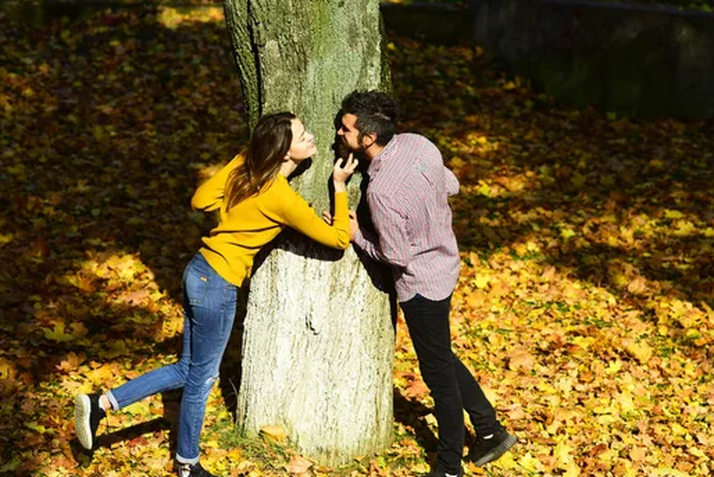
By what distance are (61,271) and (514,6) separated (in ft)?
22.2

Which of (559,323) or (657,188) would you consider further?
(657,188)

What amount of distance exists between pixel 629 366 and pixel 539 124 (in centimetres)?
471

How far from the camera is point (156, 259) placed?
24.6 ft

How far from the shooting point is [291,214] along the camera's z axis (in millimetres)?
4485

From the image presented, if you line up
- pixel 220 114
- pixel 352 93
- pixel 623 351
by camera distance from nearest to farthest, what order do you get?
pixel 352 93, pixel 623 351, pixel 220 114

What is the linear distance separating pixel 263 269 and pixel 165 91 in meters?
6.17

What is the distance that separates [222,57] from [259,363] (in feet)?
23.0

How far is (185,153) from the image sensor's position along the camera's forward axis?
9347mm

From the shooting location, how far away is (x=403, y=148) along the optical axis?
15.0ft

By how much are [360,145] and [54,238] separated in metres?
3.98

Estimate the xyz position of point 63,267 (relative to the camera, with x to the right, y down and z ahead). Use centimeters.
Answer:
(-226, 22, 720)

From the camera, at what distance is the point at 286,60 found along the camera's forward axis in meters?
4.54

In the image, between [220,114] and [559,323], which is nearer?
[559,323]

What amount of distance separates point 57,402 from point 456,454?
2.33 metres

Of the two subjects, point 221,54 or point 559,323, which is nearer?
point 559,323

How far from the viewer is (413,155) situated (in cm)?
457

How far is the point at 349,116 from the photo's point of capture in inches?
178

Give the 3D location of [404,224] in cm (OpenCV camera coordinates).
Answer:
(23, -7, 457)

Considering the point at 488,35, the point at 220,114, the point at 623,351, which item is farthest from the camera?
the point at 488,35

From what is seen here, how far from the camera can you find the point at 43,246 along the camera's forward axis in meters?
7.36

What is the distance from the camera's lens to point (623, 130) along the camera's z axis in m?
10.3

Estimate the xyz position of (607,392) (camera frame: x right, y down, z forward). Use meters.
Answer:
(1.57, 0.97, 5.96)
